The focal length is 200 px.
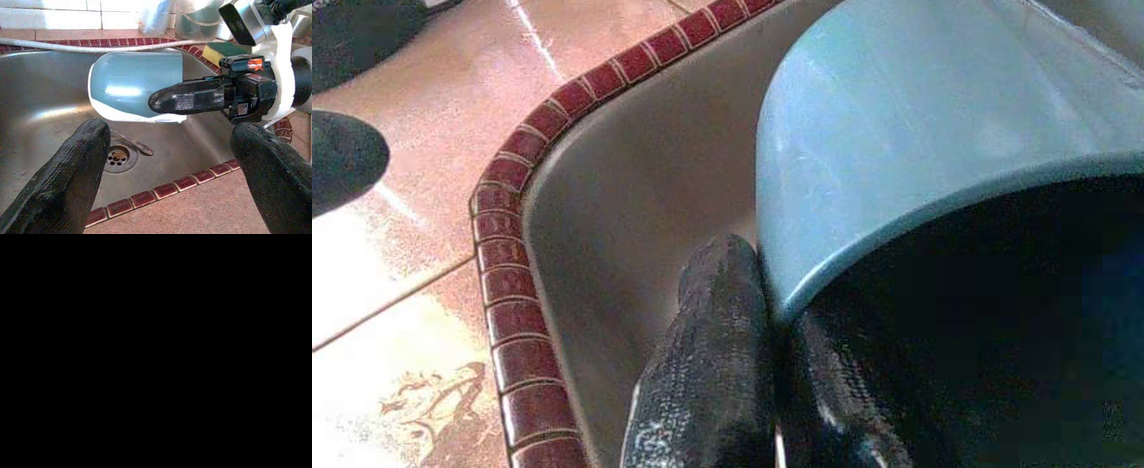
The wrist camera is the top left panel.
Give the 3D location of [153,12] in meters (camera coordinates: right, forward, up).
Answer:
(-0.009, 0.412, 0.216)

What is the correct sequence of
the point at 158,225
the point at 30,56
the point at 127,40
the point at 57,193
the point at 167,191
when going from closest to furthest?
1. the point at 57,193
2. the point at 158,225
3. the point at 167,191
4. the point at 30,56
5. the point at 127,40

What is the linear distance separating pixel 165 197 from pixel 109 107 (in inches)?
3.91

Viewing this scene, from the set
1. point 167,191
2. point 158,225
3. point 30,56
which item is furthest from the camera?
point 30,56

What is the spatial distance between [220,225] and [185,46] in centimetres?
37.7

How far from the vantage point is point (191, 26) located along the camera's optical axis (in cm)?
41.8

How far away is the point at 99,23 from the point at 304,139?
43.2 cm

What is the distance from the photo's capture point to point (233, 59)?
0.550 feet

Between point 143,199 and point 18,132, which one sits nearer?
point 143,199

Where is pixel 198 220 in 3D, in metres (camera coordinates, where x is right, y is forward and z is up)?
(0.030, 0.146, -0.078)

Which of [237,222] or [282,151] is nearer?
[282,151]

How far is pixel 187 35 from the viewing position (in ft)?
1.413

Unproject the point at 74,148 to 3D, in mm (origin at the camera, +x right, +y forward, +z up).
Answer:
(-31, 73, -12)

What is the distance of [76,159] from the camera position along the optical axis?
0.223 feet

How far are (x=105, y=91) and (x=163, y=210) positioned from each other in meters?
0.118

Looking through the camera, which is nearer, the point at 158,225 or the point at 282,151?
the point at 282,151

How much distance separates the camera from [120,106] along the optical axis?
0.634 ft

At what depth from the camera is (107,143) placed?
10.0cm

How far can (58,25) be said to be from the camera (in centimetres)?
40.3

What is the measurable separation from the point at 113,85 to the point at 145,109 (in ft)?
0.128

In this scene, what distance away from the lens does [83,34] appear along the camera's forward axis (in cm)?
40.8

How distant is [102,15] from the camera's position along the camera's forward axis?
1.402 ft

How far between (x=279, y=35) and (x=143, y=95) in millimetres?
120
